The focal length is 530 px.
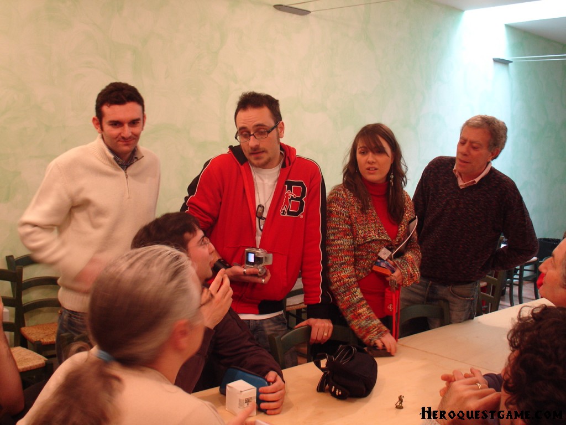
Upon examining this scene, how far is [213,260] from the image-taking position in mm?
2211

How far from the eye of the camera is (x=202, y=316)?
126 cm

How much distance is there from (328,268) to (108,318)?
154 centimetres

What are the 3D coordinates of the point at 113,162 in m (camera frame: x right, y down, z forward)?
(-0.78, -0.23, 2.43)

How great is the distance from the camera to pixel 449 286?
2990 millimetres

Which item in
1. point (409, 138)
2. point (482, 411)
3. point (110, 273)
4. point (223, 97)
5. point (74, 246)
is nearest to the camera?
point (110, 273)

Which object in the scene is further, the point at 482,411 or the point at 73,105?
the point at 73,105

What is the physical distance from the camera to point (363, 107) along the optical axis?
5441 mm

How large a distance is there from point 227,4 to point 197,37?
1.32 feet

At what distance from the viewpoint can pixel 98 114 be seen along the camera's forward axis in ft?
7.96

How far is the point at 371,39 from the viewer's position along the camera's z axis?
5398 mm

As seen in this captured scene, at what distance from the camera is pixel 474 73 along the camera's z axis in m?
6.68

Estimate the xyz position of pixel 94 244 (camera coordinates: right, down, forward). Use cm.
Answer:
(-83, 14, 233)

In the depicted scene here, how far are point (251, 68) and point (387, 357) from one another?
111 inches

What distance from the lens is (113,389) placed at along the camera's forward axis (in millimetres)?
1038

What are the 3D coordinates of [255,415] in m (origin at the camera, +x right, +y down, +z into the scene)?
(-0.10, 0.69, 1.80)

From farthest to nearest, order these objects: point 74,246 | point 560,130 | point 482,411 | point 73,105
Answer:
1. point 560,130
2. point 73,105
3. point 74,246
4. point 482,411

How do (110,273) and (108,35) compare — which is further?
(108,35)

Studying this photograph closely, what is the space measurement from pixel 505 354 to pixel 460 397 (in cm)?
104

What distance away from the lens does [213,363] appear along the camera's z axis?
6.97 ft

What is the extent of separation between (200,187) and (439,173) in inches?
57.9

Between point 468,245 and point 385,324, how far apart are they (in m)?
0.68
